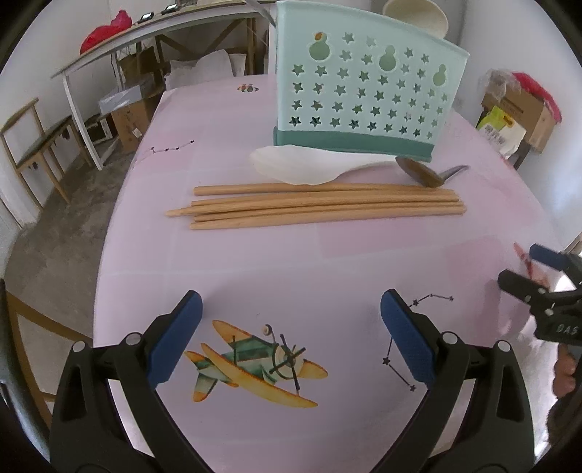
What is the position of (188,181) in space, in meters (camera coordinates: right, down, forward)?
(-0.090, -0.045, 0.176)

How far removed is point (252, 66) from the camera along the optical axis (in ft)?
4.064

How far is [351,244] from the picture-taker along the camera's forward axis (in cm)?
14.5

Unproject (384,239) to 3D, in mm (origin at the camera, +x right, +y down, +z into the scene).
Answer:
(65, 5, 149)

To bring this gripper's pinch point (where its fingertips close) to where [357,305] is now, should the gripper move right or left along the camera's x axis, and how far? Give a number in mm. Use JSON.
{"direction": "right", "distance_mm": 38}

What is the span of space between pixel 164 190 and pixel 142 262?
0.072 meters

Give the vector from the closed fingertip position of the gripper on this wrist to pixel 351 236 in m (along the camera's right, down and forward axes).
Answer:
(0.041, -0.032, 0.018)

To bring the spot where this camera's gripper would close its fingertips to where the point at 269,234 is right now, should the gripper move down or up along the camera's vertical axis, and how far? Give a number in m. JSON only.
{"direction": "up", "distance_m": 0.033}

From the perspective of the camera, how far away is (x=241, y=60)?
1.119 metres

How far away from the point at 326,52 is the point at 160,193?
0.585 ft

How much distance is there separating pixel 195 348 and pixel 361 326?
0.091m

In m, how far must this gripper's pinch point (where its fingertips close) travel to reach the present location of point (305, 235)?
0.038

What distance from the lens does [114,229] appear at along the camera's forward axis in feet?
0.464

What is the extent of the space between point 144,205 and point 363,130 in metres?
0.209

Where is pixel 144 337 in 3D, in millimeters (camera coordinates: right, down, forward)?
(-56, 40, 63)

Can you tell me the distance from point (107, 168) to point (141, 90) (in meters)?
0.510

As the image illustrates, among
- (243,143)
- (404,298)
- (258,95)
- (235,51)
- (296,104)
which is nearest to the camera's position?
(404,298)

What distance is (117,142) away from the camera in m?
1.112

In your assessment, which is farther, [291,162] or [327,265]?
[291,162]

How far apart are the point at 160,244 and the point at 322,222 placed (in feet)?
0.380

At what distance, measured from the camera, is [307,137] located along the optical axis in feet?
0.637

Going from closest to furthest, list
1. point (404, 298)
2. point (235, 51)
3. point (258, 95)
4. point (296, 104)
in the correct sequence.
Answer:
point (404, 298)
point (296, 104)
point (258, 95)
point (235, 51)

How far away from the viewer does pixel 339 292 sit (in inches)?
4.88

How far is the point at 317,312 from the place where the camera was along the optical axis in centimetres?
11.6

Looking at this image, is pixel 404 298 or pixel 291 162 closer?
pixel 404 298

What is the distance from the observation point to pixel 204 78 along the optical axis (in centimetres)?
105.3

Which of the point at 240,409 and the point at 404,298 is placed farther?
the point at 404,298
